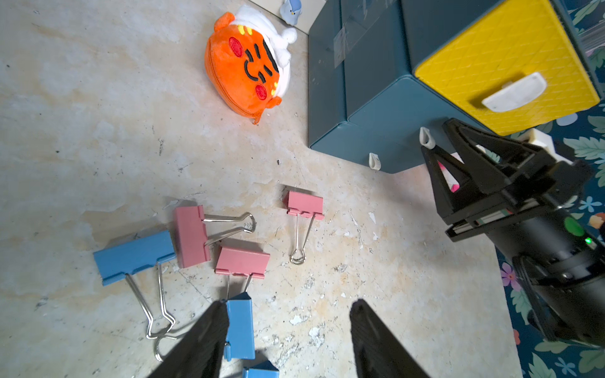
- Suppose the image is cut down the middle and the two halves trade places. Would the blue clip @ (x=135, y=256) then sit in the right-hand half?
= yes
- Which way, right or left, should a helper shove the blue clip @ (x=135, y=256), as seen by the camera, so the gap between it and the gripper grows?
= left
